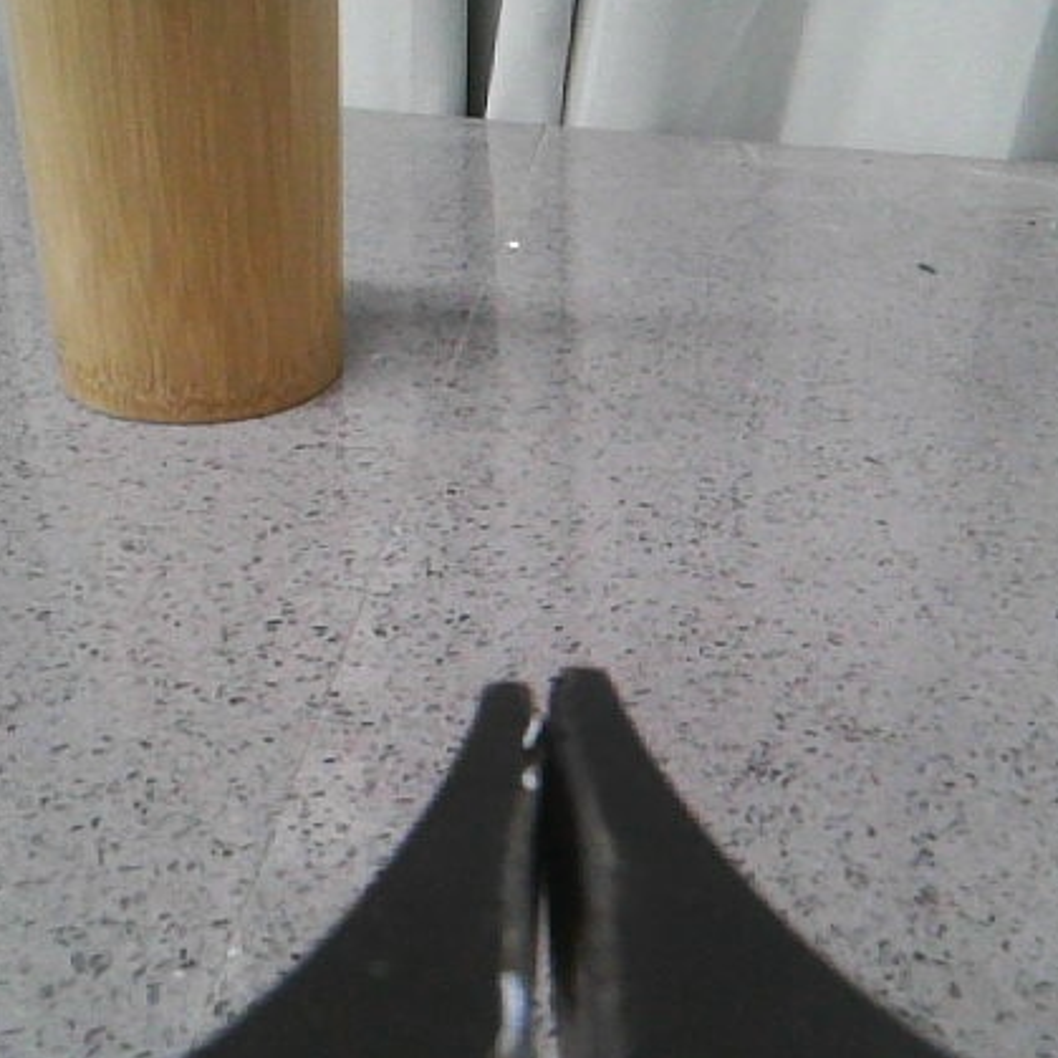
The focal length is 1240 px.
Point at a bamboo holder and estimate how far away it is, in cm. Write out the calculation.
Location: (172, 3)
Opposite edges: (24, 152), (339, 145)
Apparent span = sqrt((339 - 24)^2 + (152 - 145)^2) = 315 px
True span ≈ 7.7 cm
Depth = focal length * true span / apparent span = 1240 * 7.7 / 315 = 30.3 cm
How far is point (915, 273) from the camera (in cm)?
48.2
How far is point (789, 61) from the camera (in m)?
0.675
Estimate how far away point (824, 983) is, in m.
0.068
